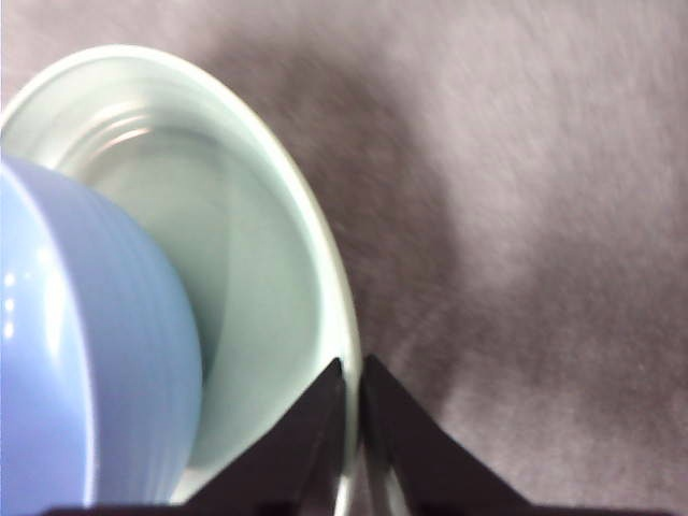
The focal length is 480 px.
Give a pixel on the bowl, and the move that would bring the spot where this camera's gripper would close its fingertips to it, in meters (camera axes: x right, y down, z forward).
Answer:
[86,354], offset (-0.055, -0.010, -0.024)

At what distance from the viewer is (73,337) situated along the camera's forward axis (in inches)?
6.63

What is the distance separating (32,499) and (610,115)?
0.702ft

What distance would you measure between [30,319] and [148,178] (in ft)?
0.214

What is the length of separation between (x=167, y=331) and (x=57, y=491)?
9.3cm

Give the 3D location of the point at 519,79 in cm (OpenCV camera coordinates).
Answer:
(4.6, -4.9, 13.4)

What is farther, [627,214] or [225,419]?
[225,419]

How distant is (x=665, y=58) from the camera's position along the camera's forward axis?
4.61 inches

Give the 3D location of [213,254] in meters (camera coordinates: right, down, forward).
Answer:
(-0.045, -0.001, 0.157)

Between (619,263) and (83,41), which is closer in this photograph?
(619,263)

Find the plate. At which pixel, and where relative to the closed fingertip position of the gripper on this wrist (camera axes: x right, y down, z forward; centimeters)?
(258, 269), offset (-3.0, -2.6, 2.8)

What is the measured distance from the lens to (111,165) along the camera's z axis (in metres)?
0.172

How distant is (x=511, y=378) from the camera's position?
0.417 ft

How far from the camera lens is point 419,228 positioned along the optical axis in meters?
0.144

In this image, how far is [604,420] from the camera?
0.116m

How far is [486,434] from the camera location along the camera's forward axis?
12.9 cm

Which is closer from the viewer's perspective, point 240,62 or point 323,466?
point 323,466

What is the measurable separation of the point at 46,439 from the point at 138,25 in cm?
18.0

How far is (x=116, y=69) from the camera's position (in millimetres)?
153
